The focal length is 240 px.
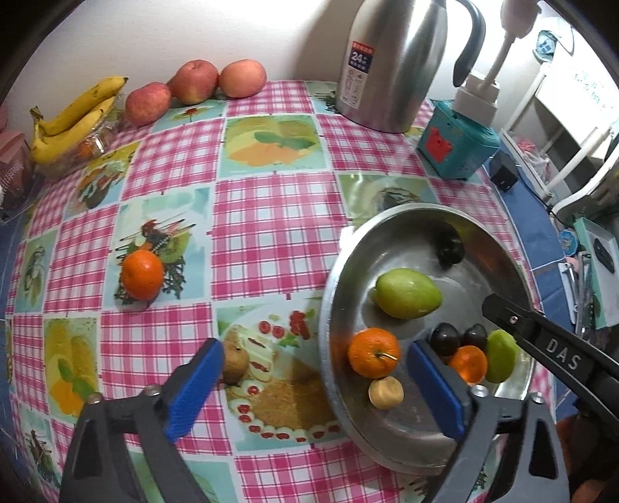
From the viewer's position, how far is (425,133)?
244 mm

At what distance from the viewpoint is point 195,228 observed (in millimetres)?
194

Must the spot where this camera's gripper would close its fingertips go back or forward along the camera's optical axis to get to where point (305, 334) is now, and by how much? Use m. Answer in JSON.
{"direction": "forward", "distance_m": 0.043}

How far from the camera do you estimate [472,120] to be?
17.9 cm

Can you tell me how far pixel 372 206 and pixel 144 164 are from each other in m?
0.275

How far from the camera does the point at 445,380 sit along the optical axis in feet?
0.231

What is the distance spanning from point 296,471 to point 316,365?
9.0 centimetres

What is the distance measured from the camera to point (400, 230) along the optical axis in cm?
19.6

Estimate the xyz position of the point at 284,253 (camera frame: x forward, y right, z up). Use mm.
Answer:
(195, -24, 16)

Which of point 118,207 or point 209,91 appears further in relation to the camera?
point 209,91

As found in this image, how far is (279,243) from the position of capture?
0.646ft

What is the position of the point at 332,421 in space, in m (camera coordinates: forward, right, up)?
(0.151, 0.014, -0.111)

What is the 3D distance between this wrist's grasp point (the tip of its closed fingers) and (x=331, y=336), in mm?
21

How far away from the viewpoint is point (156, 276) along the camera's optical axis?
153mm

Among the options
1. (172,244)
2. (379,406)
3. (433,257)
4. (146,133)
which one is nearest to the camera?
(379,406)

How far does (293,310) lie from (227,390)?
81mm

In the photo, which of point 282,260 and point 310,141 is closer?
point 282,260

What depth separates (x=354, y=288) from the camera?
0.181 metres

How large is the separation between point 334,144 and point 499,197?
26.5 centimetres

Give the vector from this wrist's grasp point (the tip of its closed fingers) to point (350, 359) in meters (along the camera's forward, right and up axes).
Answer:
(0.023, 0.025, -0.025)

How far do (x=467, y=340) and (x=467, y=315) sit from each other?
3.4cm

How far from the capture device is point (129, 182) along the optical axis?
0.204 metres

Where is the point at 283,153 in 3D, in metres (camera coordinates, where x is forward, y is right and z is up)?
(0.235, -0.033, 0.131)

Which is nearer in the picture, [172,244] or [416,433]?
[416,433]

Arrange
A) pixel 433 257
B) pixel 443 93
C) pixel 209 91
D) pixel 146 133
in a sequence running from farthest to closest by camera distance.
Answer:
pixel 443 93 > pixel 209 91 > pixel 146 133 > pixel 433 257

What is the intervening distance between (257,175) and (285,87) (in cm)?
22.2

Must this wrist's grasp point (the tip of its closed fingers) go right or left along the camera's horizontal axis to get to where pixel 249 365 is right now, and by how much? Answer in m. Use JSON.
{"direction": "left", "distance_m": 0.047}
